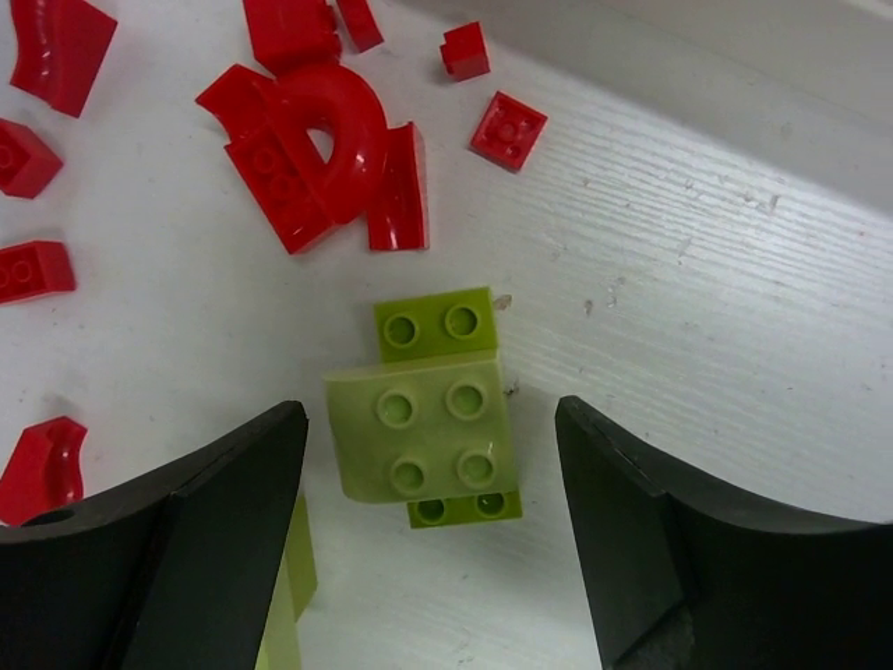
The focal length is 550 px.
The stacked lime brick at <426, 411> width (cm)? 4.2 cm
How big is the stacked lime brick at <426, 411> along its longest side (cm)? 6.1 cm
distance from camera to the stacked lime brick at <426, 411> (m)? 0.127 m
